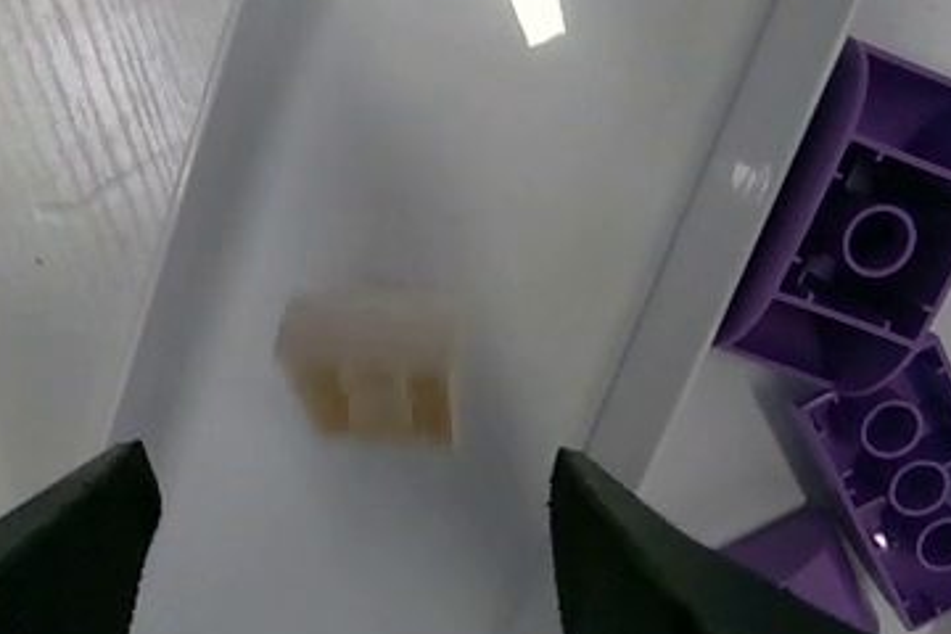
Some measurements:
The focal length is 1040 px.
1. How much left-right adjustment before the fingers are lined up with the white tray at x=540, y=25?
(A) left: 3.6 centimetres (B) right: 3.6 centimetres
B
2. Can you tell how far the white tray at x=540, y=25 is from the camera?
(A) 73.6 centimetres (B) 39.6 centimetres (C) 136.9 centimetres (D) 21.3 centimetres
D
